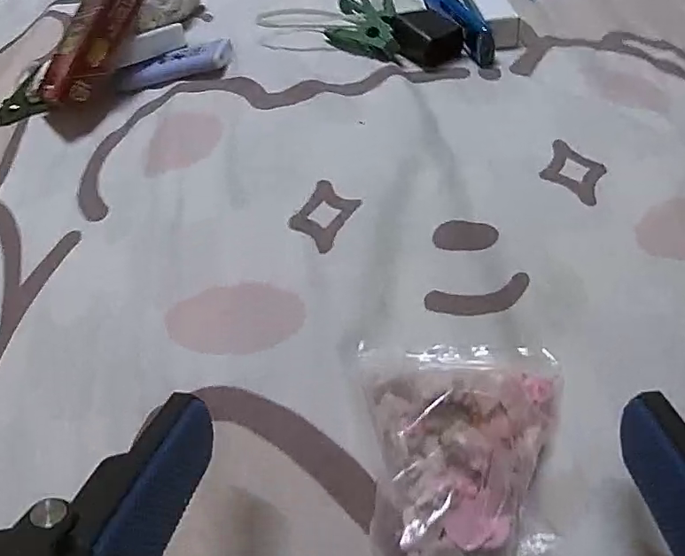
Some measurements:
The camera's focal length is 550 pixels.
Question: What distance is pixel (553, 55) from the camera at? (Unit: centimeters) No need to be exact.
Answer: Its depth is about 25 centimeters.

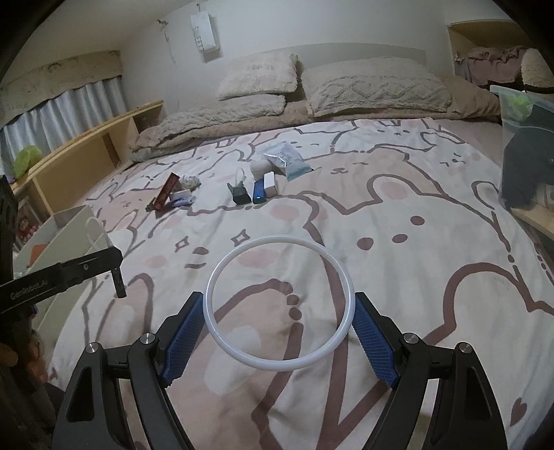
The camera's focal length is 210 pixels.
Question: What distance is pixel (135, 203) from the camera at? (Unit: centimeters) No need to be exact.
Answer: Its depth is about 52 centimeters.

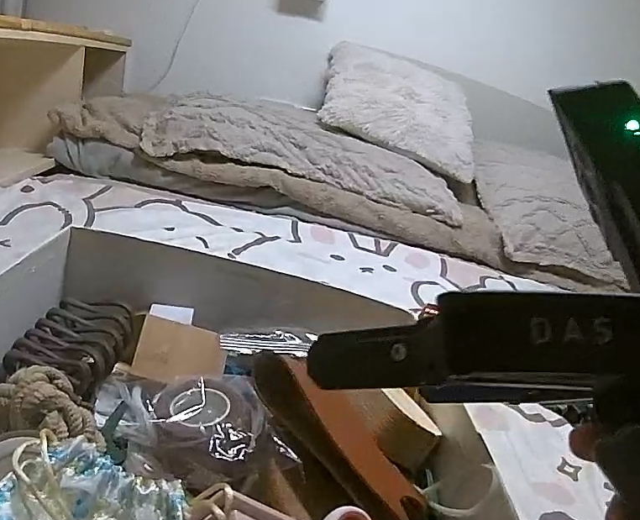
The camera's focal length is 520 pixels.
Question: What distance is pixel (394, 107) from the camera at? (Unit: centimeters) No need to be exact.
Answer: Its depth is about 117 centimeters.

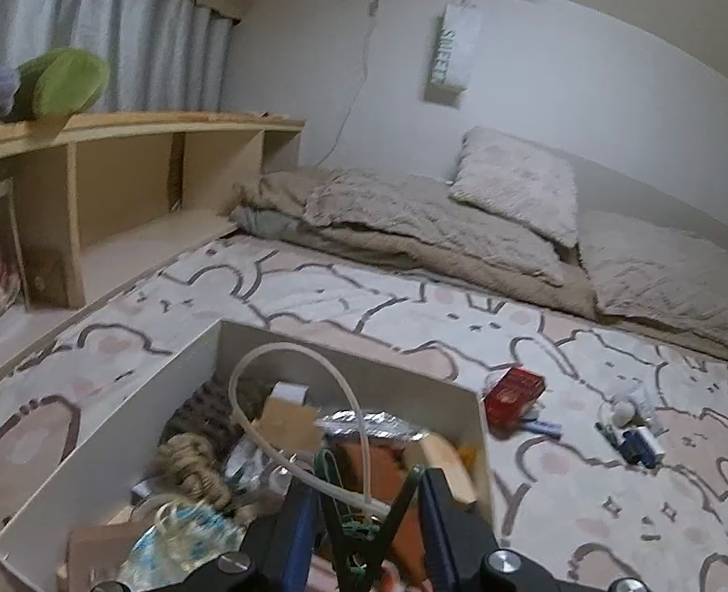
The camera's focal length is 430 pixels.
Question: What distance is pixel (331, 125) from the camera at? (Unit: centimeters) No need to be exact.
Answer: Its depth is about 138 centimeters.

